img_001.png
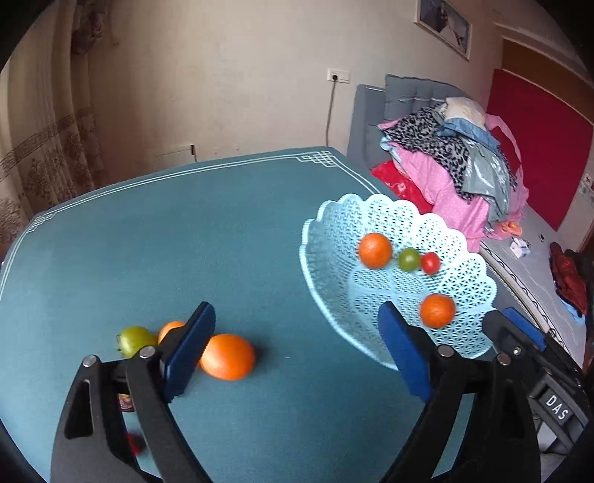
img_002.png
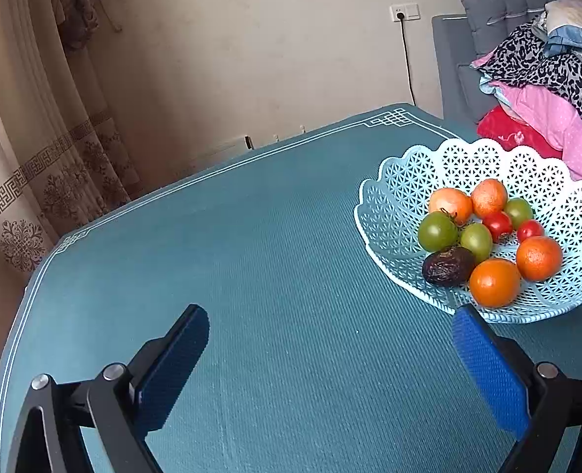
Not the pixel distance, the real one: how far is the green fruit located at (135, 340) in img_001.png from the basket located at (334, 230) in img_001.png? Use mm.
About 224 millimetres.

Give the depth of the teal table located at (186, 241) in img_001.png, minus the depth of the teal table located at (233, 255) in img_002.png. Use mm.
-62 millimetres.

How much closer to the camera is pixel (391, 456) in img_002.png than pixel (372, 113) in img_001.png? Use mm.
1237 millimetres.

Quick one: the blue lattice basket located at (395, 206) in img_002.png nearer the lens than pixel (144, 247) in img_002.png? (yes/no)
Yes.

